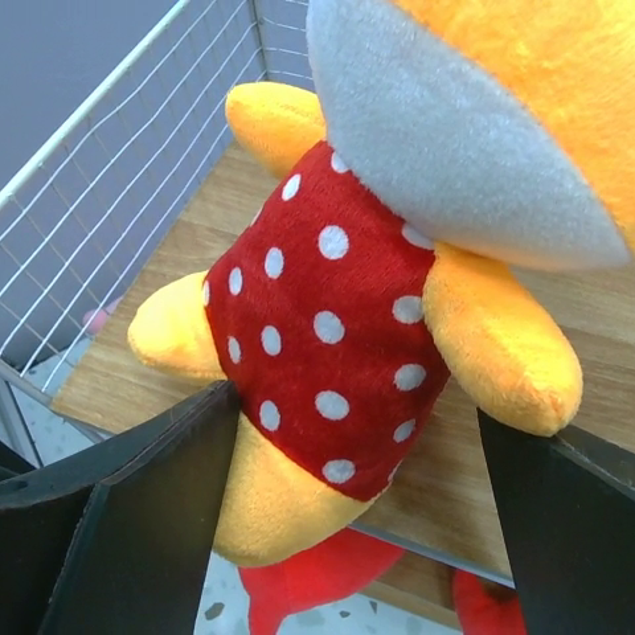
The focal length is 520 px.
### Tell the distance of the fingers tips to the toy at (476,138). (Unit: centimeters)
That's about 8.4 cm.

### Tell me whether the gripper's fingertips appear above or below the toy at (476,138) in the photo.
The gripper's fingertips appear below the toy at (476,138) in the photo.

